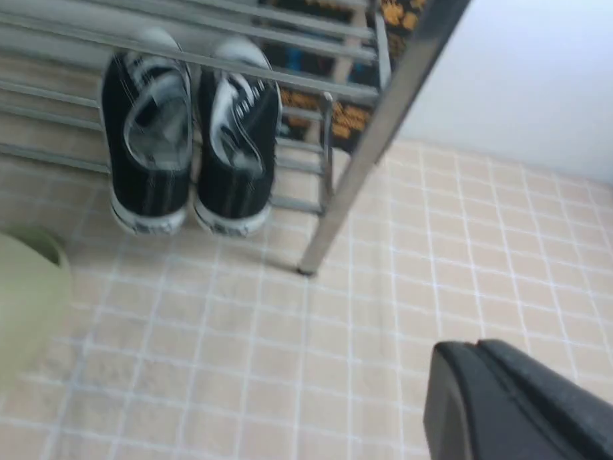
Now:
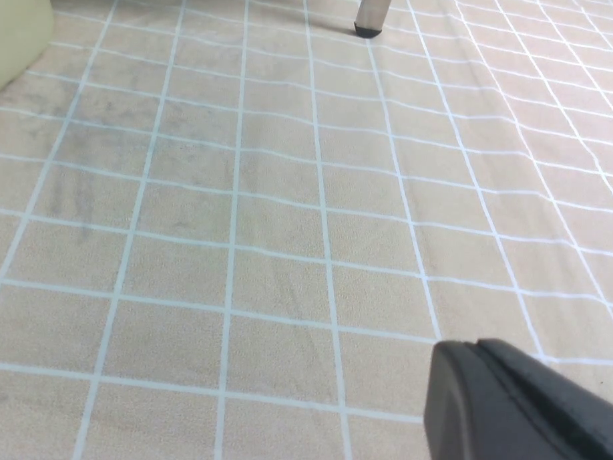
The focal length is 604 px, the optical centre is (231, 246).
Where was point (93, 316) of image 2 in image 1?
out of view
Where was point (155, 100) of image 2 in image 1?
[135, 359]
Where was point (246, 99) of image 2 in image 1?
[200, 353]
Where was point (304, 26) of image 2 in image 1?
[260, 267]
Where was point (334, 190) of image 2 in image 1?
[248, 446]
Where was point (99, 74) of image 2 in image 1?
[98, 335]
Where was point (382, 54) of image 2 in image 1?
[314, 293]
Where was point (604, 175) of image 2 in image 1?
hidden
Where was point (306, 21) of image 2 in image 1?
[262, 262]
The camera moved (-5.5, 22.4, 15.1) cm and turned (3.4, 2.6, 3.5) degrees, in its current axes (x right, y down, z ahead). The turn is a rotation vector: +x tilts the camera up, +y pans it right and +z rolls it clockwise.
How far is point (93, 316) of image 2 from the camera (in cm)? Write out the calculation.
In image 1: out of view, so can't triangulate
Depth ≈ 25.5 cm
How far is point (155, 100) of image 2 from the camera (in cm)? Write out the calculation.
In image 1: (135, 359)
Lens distortion: small
Corrected for the turn = (135, 359) rotated by (-3.4, -2.6, -3.5) degrees = (114, 404)
Disparity in y = 404 - 100 = 304 px
Pixels from centre = 404 - 246 = 158 px
Depth = (focal length · move down - pixels from centre · move ahead) / disparity = (604 · 22.4 - 158 · 15.1) / 304 = (13529.6 - 2385.8) / 304 = 11143.8 / 304 = 36.7 cm
